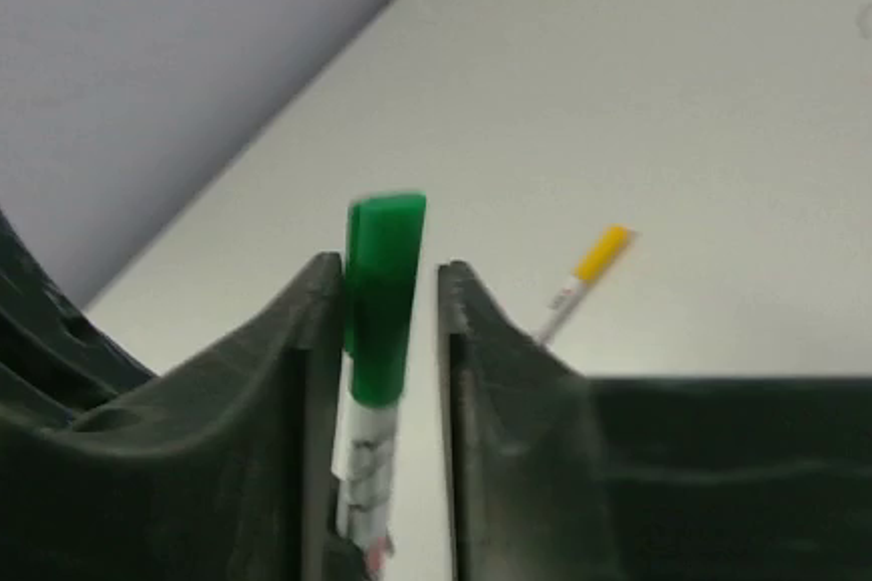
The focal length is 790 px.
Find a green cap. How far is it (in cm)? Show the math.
Pixel: (384, 224)
Opposite edges: (366, 404), (389, 196)
Span in pixels = √((389 − 366)² + (404 − 196)²) = 209 px
Real span ≈ 4.0 cm
Depth = focal length × real span / span in pixels = 790 × 4.0 / 209 = 15.1 cm
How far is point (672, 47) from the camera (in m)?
0.574
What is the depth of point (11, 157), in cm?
69.7
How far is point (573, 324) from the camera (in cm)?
44.4
